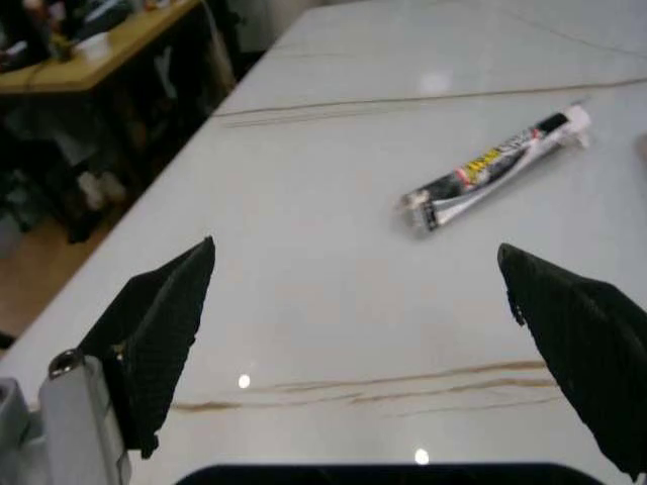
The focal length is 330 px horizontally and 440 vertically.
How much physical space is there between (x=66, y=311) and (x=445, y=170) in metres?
0.443

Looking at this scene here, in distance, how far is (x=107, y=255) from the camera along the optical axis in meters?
0.415

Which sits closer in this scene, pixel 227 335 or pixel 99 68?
pixel 227 335

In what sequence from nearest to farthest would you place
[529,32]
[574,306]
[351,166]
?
[574,306] < [351,166] < [529,32]

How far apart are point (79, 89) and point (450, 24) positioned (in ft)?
3.657

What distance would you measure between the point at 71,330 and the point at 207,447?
0.700 ft

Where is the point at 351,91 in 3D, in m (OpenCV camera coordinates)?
(0.048, -0.180, 0.513)

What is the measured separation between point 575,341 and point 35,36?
68.41 inches

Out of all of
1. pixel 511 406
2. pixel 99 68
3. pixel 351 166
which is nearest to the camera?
pixel 511 406

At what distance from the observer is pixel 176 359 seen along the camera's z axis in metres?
0.089

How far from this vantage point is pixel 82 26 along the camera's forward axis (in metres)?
1.328

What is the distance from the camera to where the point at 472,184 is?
1.004 feet

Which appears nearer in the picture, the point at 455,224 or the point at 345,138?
the point at 455,224

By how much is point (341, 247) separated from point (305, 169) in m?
0.123

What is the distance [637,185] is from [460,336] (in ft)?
0.666

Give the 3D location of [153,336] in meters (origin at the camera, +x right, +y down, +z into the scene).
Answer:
(-0.041, 0.017, 0.079)

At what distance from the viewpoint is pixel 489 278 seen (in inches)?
10.80

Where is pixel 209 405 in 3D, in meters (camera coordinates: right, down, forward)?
(-0.091, 0.100, 0.269)

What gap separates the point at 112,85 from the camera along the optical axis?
3.644 feet

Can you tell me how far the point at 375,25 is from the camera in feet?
2.131

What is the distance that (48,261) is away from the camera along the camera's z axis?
186.7cm

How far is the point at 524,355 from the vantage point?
0.765ft

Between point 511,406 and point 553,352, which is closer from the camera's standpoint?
point 553,352
